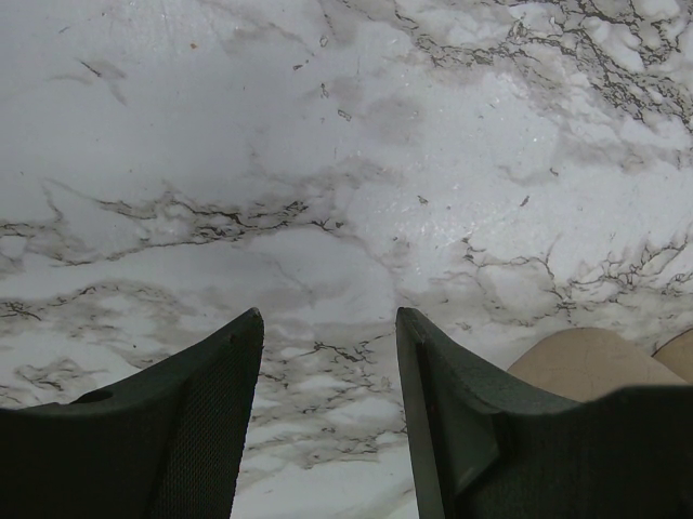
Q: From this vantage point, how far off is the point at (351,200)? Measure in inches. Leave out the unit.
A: 7.5
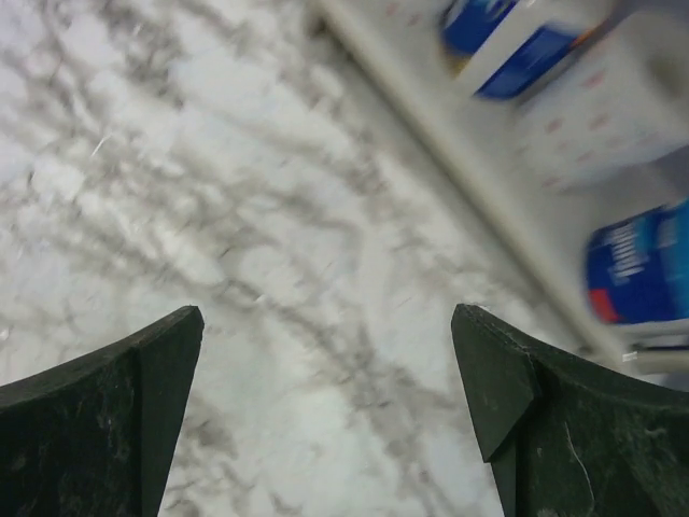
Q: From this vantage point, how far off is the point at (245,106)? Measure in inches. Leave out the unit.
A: 16.0
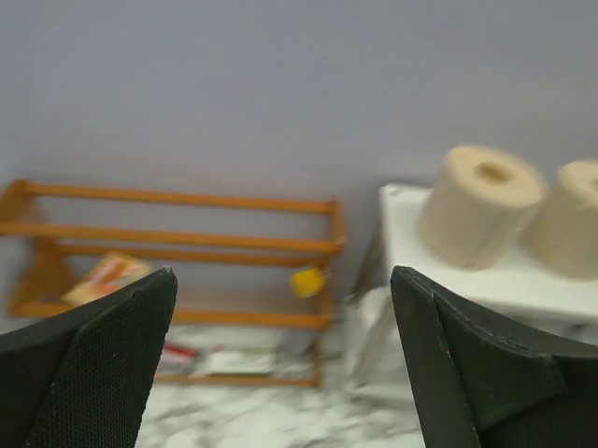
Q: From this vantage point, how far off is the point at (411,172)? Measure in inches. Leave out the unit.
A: 22.0
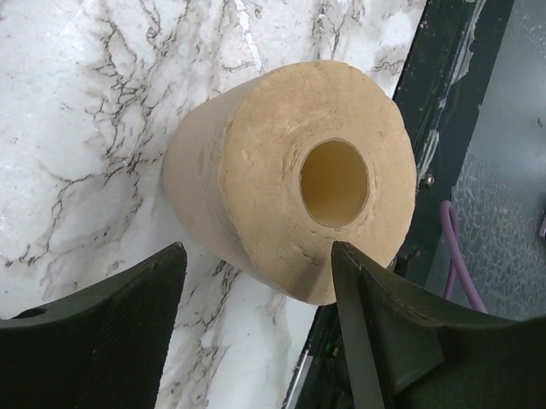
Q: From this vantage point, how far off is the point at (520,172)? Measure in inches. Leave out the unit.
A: 17.4
